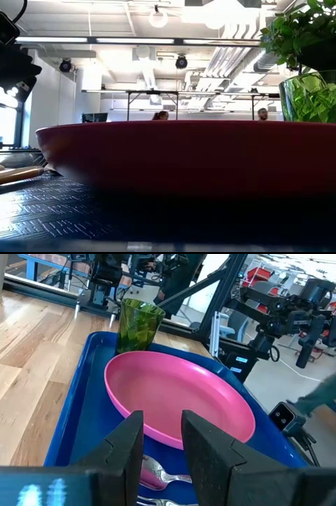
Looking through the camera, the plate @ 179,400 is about 41.3 centimetres away.
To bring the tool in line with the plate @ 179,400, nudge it right.
